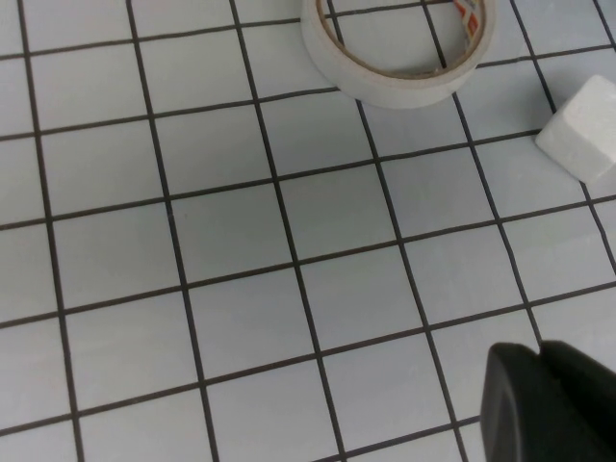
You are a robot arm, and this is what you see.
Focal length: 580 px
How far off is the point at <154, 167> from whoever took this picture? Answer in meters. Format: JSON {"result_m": 0.268}
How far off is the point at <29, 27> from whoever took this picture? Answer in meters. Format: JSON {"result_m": 0.283}
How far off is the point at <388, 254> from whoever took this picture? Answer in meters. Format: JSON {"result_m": 0.270}
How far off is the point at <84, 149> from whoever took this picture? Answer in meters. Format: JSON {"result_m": 0.266}
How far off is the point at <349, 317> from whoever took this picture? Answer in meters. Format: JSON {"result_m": 0.258}
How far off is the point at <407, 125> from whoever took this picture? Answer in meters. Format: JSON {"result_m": 0.294}
